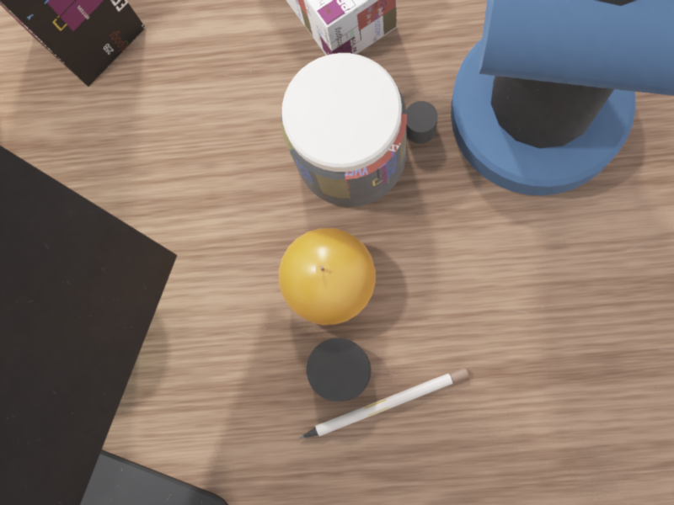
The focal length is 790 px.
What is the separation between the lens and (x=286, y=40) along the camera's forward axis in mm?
662

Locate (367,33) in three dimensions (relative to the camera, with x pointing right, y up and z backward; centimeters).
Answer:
(2.5, 17.6, -63.2)

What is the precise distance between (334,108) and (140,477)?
0.313 meters

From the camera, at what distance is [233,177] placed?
645 millimetres

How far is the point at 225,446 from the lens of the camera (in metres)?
0.607

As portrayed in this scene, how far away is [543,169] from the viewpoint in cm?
58.9

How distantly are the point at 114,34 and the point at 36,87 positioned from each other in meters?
0.088

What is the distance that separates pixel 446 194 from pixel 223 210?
18.0 centimetres

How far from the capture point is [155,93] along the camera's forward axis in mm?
664

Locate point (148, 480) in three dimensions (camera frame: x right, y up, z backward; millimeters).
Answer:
(-143, -173, -597)

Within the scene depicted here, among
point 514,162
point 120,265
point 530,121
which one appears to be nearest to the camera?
point 120,265

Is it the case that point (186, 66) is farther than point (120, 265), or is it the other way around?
point (186, 66)

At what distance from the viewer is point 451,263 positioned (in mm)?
617

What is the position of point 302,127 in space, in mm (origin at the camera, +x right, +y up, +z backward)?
(-23, 85, -535)

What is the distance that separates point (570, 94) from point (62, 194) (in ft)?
1.013

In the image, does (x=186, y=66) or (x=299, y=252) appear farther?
(x=186, y=66)

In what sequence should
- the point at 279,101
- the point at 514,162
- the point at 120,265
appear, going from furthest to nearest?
the point at 279,101
the point at 514,162
the point at 120,265

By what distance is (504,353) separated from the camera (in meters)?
0.602

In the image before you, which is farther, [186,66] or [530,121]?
[186,66]

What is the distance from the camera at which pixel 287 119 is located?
0.537 metres

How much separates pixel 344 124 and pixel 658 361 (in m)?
0.296

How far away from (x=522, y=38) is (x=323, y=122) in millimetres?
165

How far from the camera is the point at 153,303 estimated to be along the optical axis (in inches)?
19.59
